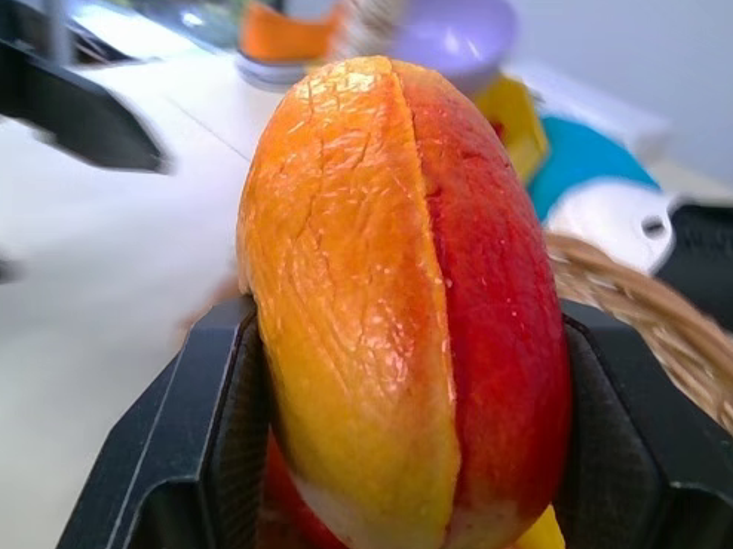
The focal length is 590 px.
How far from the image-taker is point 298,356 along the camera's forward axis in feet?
0.234

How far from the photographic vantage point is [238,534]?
6.7 cm

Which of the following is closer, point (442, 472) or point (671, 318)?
point (442, 472)

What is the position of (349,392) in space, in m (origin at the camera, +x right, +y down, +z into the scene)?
(-0.002, 0.013, 0.066)

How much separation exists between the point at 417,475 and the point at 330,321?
20 mm

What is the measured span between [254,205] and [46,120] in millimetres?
155

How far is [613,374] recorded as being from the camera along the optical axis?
0.228 ft

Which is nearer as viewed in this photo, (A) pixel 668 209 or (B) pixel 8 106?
(B) pixel 8 106

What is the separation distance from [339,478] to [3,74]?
7.52 inches

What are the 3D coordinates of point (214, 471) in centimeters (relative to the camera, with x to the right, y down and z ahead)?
(-1.6, 2.0, 6.0)

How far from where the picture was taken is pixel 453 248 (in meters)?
0.069

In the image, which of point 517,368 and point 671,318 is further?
point 671,318

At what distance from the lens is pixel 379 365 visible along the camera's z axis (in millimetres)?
64

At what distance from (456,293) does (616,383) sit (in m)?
0.021

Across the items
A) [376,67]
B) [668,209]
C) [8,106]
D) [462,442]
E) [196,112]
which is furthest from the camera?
[196,112]

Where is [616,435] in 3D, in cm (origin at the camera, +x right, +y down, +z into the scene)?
(2.7, 1.8, 6.5)

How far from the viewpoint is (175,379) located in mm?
69

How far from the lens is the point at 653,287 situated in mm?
243

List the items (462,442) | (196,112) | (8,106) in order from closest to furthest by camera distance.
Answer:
(462,442), (8,106), (196,112)

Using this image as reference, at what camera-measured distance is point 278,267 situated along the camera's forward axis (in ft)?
0.249

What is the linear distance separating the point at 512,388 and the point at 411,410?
12 mm

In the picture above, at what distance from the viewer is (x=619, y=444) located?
0.064m

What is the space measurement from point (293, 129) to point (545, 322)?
4.5 cm
